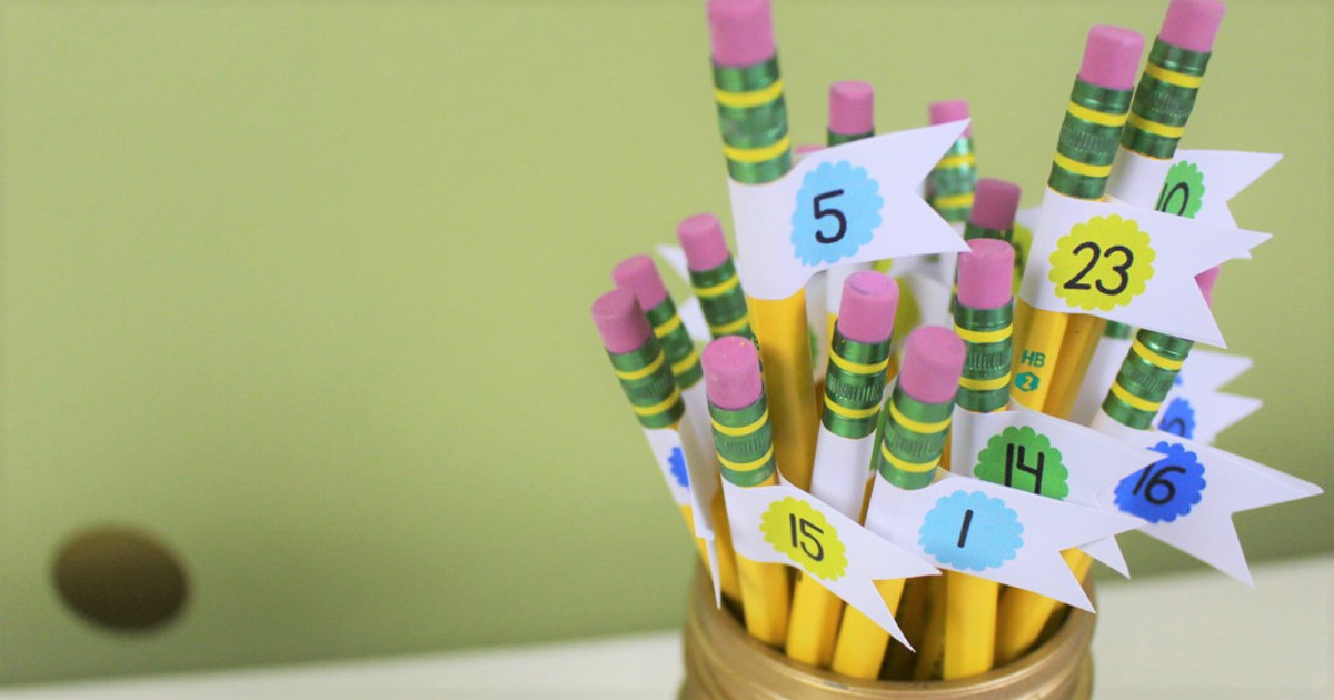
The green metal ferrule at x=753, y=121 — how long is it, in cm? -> 1.4 centimeters
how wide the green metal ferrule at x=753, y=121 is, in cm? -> 0.8 centimeters
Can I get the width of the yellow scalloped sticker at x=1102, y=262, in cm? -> 1.3 centimeters
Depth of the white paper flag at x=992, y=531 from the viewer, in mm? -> 194 millimeters
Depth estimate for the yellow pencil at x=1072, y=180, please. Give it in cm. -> 18.8 centimeters
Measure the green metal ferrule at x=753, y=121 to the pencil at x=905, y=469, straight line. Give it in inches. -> 1.9 inches
